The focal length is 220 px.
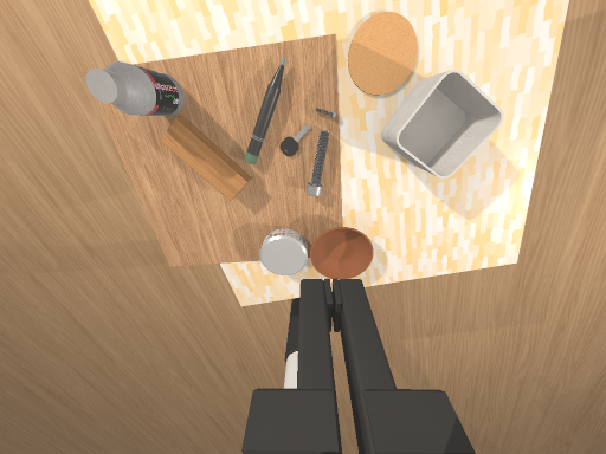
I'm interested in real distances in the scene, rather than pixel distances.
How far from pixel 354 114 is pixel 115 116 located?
35.6cm

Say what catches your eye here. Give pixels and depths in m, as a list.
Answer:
- bin [442,123]: 0.320 m
- can [284,252]: 0.390 m
- key [292,143]: 0.340 m
- bolt [320,156]: 0.331 m
- marker [265,116]: 0.312 m
- bowl [341,253]: 0.423 m

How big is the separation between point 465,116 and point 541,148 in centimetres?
91.5

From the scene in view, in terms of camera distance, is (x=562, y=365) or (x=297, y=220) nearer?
(x=297, y=220)

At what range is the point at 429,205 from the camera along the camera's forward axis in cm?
37.8

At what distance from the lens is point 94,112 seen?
2.924 feet

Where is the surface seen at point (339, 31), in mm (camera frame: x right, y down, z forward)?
(45, -246, 282)

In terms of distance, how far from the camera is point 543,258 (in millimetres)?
1096

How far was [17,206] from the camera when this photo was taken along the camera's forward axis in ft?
3.590

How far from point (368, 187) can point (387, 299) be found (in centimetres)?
107.0

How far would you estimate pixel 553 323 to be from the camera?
4.203ft

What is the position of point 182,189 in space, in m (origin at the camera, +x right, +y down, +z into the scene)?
(-0.206, -0.064, 0.384)

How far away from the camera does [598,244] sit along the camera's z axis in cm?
104.9

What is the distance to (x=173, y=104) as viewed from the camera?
0.302 m

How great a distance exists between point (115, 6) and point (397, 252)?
54.3 centimetres

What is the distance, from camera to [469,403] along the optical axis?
1672mm

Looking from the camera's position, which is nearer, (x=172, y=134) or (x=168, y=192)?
(x=172, y=134)

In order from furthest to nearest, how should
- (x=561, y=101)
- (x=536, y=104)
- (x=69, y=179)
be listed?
1. (x=69, y=179)
2. (x=561, y=101)
3. (x=536, y=104)
